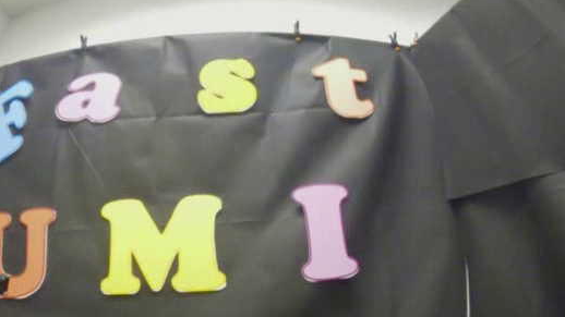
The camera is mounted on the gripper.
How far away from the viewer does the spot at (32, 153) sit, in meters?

roughly 0.933 m

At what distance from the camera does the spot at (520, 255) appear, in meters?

roughly 0.699 m

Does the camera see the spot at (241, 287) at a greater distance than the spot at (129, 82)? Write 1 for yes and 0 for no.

0

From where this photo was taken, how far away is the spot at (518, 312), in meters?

roughly 0.650 m

